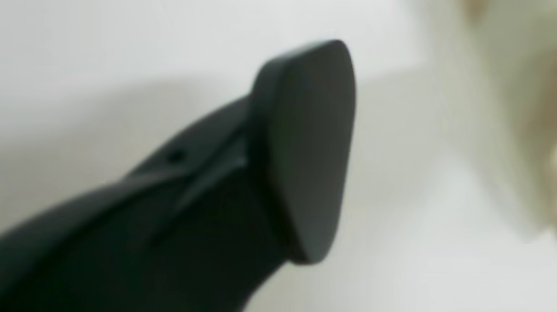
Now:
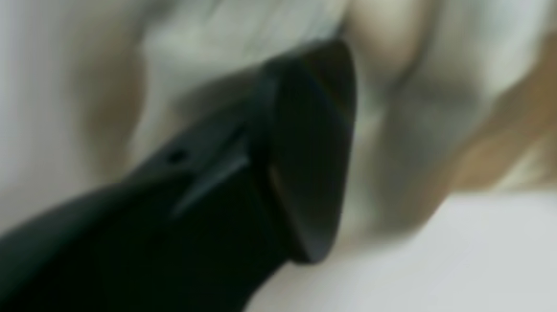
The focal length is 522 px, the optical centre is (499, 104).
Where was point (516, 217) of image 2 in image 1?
out of view
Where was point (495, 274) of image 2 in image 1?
out of view
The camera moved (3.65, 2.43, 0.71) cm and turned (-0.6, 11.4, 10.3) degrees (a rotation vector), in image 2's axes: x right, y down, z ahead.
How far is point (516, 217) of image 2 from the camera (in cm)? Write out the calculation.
Match in image 1: out of view, so can't triangulate
Depth: about 17.2 cm
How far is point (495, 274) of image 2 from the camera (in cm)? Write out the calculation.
Match in image 1: out of view, so can't triangulate
Depth: about 17.3 cm
